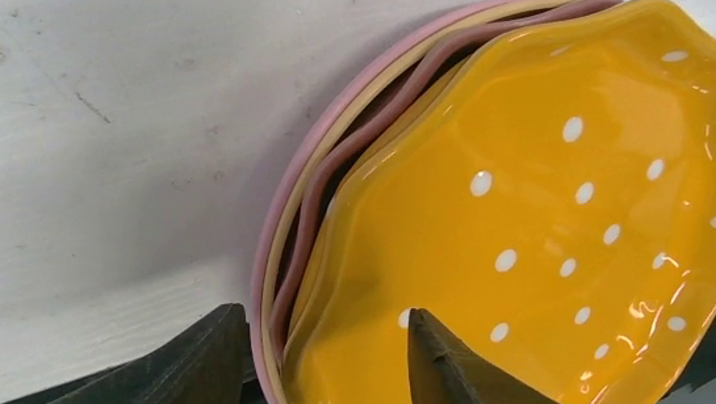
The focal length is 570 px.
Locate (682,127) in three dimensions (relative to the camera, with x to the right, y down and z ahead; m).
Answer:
(0.114, -0.026, 0.203)

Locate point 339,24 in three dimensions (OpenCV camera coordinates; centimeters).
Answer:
(-0.6, -5.6, 18.7)

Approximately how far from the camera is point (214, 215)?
0.19 metres

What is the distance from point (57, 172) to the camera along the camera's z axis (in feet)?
0.53

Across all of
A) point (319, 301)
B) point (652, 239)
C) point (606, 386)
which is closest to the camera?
point (319, 301)

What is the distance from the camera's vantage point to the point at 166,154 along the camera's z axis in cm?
17.5

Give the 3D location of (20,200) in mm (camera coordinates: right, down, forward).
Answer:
(-97, -1, 160)

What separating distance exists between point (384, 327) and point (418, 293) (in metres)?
0.01

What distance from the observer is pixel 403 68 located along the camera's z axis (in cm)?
16.1

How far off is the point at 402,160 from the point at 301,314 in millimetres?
47

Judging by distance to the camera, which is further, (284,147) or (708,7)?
(708,7)

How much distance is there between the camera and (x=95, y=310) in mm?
180

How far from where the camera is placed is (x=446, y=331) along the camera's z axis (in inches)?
4.74

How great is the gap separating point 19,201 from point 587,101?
6.72 inches

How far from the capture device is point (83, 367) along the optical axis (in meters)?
0.18

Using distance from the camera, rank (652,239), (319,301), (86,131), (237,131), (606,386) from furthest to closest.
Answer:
(606,386) → (652,239) → (237,131) → (86,131) → (319,301)

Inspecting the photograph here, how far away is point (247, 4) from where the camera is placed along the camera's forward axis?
172mm

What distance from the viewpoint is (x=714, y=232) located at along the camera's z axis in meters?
0.23

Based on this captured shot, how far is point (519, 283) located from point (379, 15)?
0.10m

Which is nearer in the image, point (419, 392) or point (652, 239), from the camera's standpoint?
point (419, 392)

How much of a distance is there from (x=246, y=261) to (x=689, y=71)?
15.8cm

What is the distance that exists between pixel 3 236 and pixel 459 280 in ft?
0.45

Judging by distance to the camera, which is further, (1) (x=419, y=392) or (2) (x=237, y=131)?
(2) (x=237, y=131)
